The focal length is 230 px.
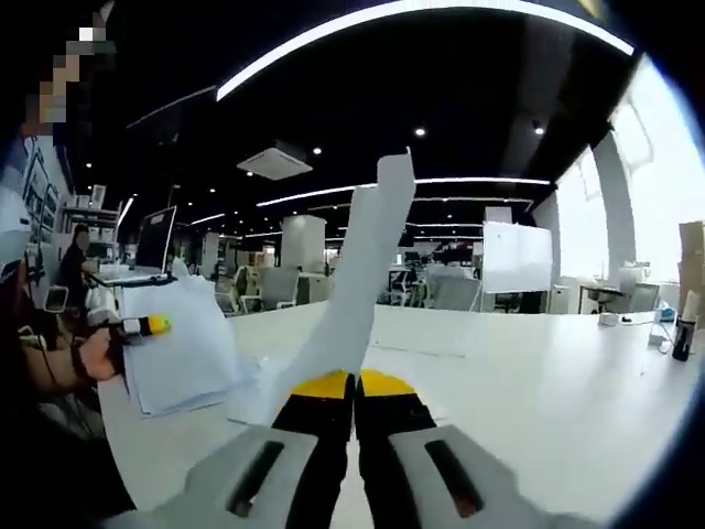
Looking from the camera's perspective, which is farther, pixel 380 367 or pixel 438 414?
pixel 380 367

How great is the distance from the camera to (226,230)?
4806mm

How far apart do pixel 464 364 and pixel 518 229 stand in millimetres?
1864

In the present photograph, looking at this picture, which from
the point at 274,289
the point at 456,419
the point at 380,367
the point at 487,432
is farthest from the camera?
the point at 274,289

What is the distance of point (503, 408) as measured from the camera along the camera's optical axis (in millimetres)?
238

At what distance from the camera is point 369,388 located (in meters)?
0.094

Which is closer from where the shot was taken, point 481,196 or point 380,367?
point 380,367

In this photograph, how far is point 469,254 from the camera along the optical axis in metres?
4.453

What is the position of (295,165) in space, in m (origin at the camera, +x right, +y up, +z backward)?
(-0.898, 1.602, -3.323)

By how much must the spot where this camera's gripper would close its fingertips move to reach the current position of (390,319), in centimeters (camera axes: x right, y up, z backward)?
(13.2, -14.0, -73.8)

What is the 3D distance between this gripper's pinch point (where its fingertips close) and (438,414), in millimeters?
221

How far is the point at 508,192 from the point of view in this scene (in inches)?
168.43

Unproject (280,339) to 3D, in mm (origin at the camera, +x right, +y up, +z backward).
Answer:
(-189, -188, -565)

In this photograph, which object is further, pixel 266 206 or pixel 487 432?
pixel 266 206

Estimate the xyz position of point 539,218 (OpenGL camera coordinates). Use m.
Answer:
(4.514, 1.193, -4.202)

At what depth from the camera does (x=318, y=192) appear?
4931mm

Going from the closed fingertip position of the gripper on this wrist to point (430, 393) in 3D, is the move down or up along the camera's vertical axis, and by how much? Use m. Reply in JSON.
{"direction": "down", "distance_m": 0.144}

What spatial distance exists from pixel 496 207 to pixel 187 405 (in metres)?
6.350

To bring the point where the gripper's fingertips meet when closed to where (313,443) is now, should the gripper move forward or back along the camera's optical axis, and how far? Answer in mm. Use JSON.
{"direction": "back", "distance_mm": 72}

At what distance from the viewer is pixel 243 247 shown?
4.825 m

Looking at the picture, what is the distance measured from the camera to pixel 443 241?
15.032 ft

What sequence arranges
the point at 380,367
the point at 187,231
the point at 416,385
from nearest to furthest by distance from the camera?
1. the point at 416,385
2. the point at 380,367
3. the point at 187,231

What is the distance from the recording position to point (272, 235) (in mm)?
4857

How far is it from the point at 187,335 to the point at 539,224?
6.291 m

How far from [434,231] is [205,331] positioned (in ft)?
15.699

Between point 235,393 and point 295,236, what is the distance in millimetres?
5033

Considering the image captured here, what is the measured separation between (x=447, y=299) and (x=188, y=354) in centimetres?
135.4
